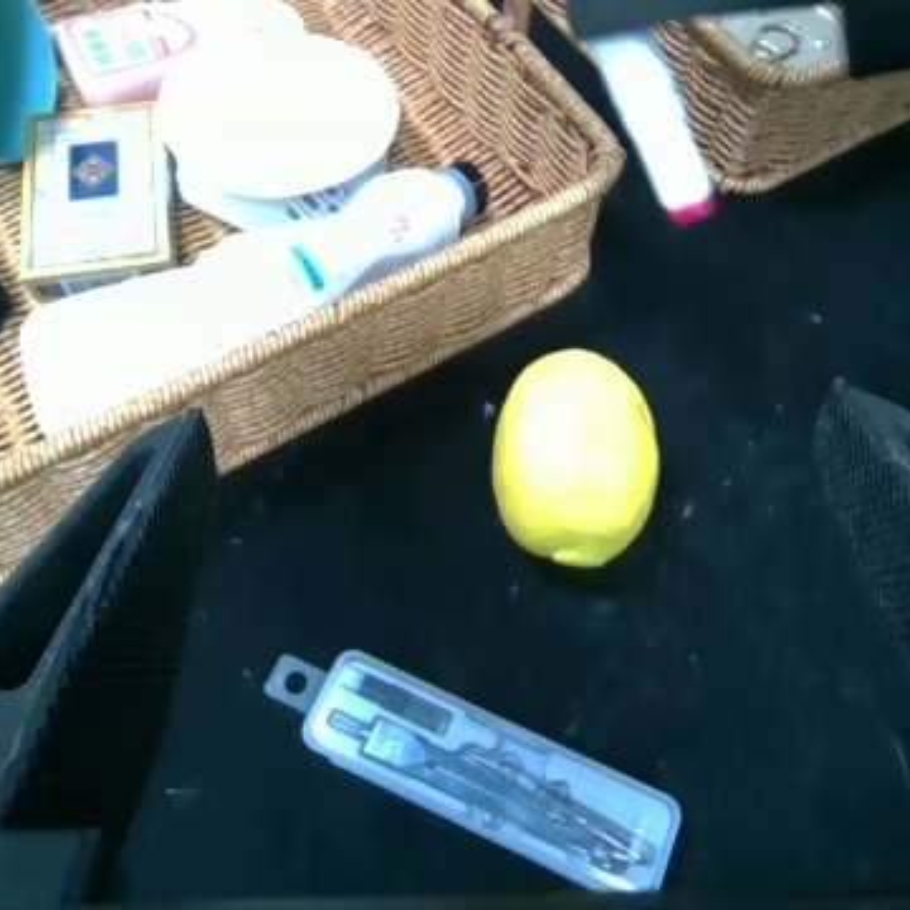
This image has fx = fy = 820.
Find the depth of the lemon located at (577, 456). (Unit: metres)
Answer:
0.278 metres
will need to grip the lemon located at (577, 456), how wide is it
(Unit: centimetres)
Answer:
5.8 centimetres
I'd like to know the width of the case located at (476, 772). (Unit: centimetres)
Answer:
3.6 centimetres
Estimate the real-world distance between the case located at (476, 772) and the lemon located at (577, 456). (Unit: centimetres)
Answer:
11.1 centimetres
